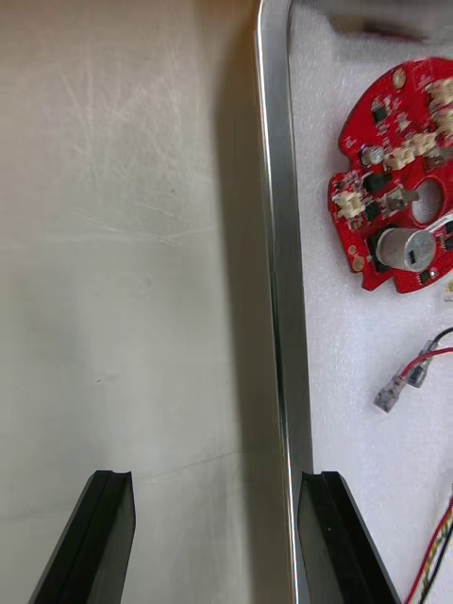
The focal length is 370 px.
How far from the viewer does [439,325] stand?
185 mm

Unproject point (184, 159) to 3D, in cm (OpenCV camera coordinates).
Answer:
(-1.2, -5.2, 13.5)

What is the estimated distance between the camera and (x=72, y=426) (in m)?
0.132

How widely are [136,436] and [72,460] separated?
0.024 m

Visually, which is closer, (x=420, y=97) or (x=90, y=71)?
(x=90, y=71)

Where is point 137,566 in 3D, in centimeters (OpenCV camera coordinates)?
(-3.3, 10.7, 14.8)

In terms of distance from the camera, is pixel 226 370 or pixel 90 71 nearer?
pixel 90 71

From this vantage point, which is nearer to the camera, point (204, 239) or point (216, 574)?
point (204, 239)

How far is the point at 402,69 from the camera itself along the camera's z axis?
15.6 centimetres

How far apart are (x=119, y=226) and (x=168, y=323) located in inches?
1.56

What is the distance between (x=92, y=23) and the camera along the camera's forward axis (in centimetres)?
12.0

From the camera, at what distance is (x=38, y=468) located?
5.15 inches

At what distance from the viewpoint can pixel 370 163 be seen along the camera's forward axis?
0.515ft

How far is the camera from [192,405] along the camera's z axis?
0.149 m

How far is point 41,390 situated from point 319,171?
13.5 cm

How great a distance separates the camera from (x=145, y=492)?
146 millimetres
